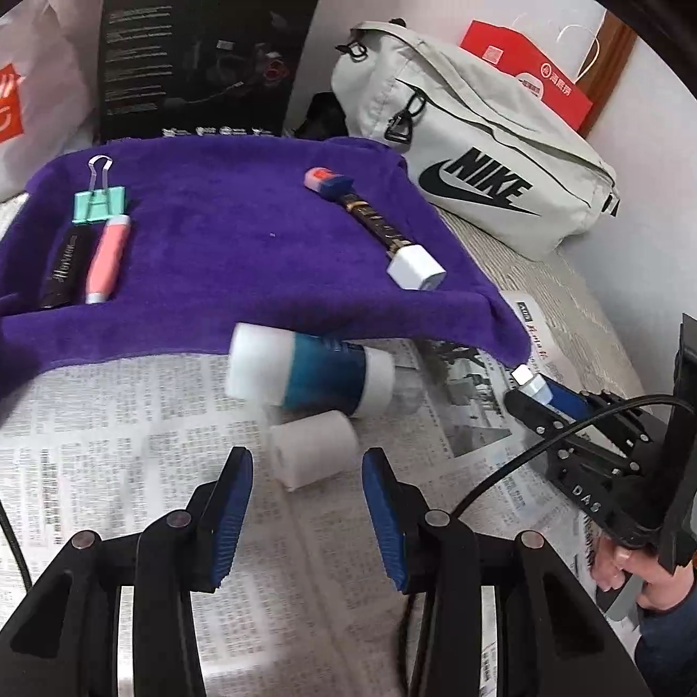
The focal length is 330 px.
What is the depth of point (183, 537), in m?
0.07
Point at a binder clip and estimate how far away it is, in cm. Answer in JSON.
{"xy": [93, 206], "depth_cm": 18.9}
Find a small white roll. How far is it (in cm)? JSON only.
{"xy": [319, 446], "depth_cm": 13.4}
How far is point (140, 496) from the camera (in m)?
0.13
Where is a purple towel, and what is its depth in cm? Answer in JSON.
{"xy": [230, 241], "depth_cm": 21.2}
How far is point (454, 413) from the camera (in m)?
0.19
